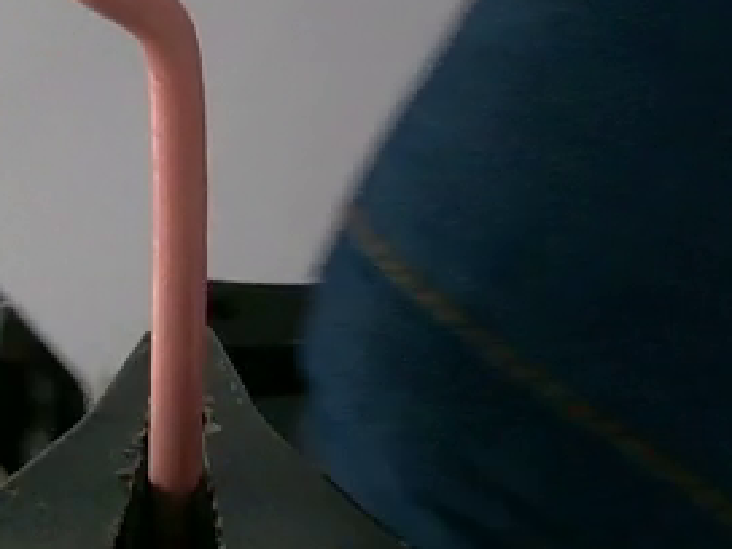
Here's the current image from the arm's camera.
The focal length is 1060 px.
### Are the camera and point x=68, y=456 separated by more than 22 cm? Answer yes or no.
no

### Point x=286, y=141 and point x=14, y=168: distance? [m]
Approximately 0.179 m.

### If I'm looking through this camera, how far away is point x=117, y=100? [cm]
65.7 cm.

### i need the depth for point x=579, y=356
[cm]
Approximately 18.7 cm.

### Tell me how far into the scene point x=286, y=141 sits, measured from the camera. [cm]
The depth is 68.8 cm.

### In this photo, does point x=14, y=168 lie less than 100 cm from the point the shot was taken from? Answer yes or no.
yes

